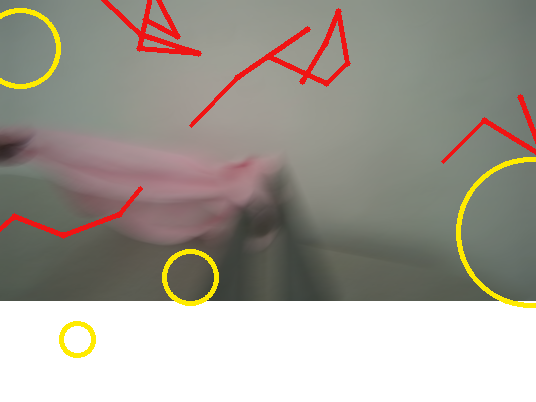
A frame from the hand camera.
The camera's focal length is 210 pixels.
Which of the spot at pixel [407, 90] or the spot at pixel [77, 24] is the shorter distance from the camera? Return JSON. {"answer": "spot at pixel [407, 90]"}
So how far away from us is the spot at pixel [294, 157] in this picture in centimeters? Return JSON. {"answer_cm": 32.3}
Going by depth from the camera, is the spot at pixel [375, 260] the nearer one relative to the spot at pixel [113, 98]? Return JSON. {"answer": true}
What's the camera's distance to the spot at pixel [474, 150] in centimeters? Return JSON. {"answer_cm": 24.1}
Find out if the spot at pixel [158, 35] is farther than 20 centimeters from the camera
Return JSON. {"answer": true}
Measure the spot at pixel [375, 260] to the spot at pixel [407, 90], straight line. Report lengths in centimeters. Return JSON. {"answer_cm": 21.7}
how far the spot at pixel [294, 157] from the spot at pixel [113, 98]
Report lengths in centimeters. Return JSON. {"answer_cm": 34.2}
